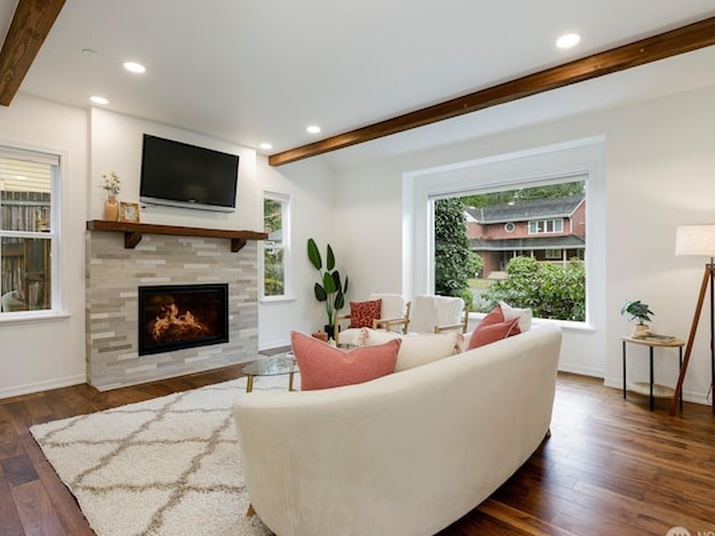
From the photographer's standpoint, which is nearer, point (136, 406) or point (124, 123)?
point (136, 406)

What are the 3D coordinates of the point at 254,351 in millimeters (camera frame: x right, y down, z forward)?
(-1349, 1091, 5127)

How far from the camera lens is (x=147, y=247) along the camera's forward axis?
4254 millimetres

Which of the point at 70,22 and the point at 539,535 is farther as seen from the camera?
the point at 70,22

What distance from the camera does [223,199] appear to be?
4.83m

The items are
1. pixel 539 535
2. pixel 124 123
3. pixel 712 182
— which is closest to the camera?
pixel 539 535

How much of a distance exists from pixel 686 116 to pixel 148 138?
5164 mm

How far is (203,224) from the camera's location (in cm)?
474

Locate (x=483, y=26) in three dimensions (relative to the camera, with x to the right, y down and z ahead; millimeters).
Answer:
(829, -1590, 2597)

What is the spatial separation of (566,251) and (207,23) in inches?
165

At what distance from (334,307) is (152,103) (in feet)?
12.0

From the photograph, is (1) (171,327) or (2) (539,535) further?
(1) (171,327)

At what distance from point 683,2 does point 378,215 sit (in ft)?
13.1

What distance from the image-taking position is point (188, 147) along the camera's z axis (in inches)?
178

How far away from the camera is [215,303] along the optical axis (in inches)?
191

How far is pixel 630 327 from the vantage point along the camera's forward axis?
3.79 meters

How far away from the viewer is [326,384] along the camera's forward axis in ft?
5.45

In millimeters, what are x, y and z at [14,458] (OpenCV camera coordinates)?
(-2147, 1189, 2459)

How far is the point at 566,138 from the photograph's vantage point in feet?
13.7

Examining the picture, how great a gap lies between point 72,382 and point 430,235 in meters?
4.59

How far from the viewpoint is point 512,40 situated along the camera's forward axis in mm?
2752

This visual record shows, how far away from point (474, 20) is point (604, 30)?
2.93 feet

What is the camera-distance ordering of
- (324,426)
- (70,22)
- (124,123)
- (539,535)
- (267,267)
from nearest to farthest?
(324,426), (539,535), (70,22), (124,123), (267,267)
